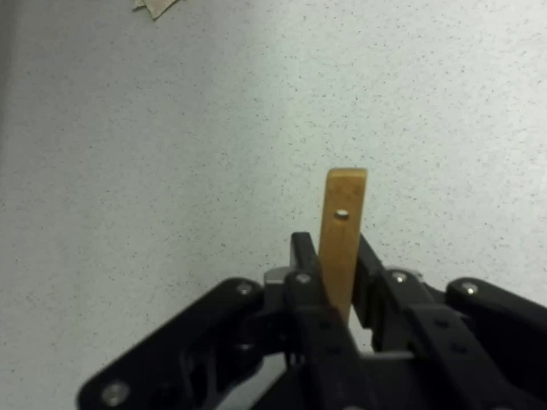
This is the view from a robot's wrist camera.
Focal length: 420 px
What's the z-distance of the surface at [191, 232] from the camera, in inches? Approximately 13.6 inches.
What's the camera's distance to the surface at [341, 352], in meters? 0.089 meters or so.
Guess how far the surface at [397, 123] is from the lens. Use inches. It's roughly 12.4 inches from the lens.
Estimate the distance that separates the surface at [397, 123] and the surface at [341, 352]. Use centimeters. Straight line: 25.6 centimeters.
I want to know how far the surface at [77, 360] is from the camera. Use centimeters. Maybe 35.1 centimeters.
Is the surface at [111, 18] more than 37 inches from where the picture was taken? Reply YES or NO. NO
